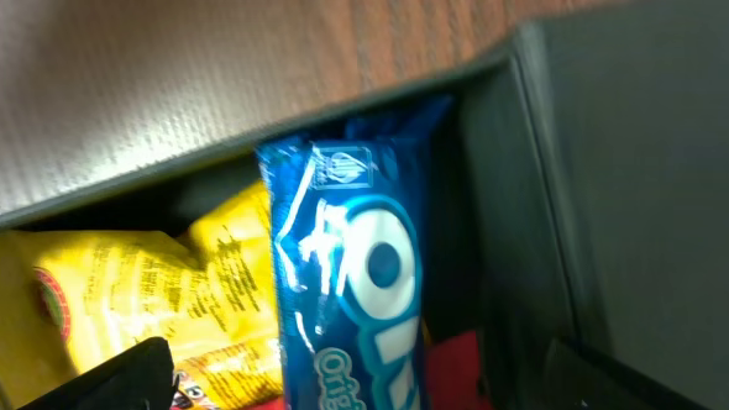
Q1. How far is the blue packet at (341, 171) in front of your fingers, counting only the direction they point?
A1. about 18 millimetres

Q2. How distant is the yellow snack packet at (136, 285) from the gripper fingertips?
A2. about 82 millimetres

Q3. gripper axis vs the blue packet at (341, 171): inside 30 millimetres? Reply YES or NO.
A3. NO

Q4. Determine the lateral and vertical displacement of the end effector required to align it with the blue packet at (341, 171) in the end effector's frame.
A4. 3 millimetres to the left, then 43 millimetres up

